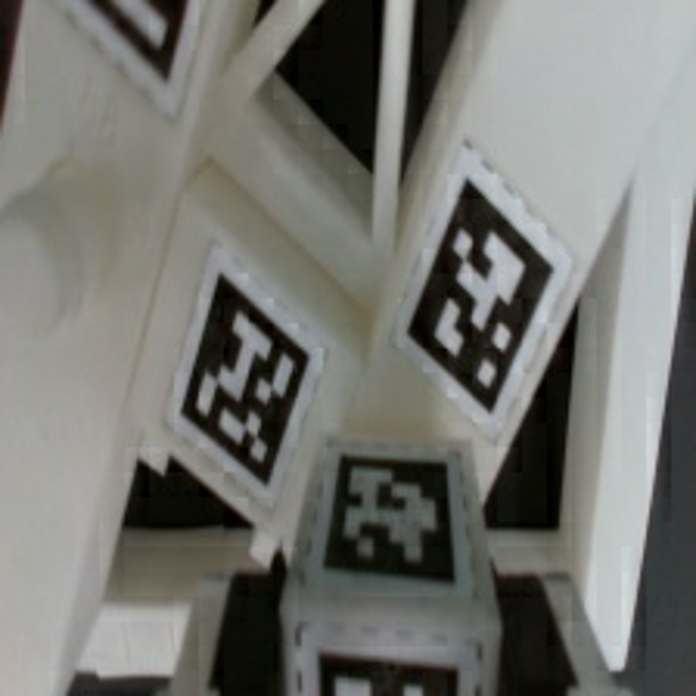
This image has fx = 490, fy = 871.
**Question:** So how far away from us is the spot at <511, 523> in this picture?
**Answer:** Approximately 21.6 cm.

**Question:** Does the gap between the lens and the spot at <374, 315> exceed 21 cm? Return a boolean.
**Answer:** False

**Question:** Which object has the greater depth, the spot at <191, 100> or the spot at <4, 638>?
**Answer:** The spot at <4, 638> is further.

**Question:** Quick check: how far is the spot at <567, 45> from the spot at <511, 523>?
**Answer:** Just about 14.6 cm.

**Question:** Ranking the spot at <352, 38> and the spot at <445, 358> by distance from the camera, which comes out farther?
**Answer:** The spot at <352, 38> lies farther out.

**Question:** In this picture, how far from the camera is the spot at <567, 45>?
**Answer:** 9.5 cm.

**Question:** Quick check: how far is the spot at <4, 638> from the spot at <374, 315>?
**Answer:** Straight line: 9.9 cm.

